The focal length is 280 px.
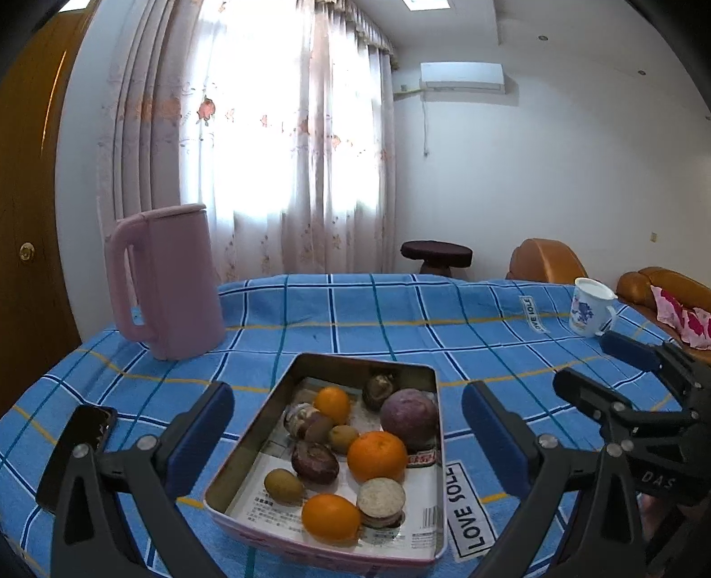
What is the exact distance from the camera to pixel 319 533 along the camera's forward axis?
0.12 m

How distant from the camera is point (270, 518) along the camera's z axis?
0.456 ft

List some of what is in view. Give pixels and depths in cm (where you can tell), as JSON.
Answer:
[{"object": "black phone", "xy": [68, 440]}, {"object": "large purple fruit", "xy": [408, 417], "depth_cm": 20.0}, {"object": "tall pink kettle", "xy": [163, 280], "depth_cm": 29.9}, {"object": "pink metal tin", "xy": [246, 456], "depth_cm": 17.5}, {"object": "dark stool", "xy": [435, 256], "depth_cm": 207.8}]

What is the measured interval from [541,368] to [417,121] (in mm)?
2677

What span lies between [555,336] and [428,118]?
100.96 inches

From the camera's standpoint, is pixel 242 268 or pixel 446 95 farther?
pixel 446 95

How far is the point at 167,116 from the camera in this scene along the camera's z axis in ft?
2.19

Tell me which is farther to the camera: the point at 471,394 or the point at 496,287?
the point at 496,287

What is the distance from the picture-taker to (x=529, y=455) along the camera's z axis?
5.8cm

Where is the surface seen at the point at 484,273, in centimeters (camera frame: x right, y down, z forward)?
(123.3, -16.0, 241.8)

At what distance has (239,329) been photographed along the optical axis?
16.61 inches

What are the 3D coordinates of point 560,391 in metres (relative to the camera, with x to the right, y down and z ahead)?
(0.119, 0.056, 0.118)

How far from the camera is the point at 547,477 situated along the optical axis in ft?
0.15

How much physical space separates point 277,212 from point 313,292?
0.99m

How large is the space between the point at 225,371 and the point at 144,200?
765 mm

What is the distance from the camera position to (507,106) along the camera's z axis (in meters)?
1.86

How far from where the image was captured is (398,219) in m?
2.67

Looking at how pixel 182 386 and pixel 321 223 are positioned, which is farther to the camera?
pixel 321 223
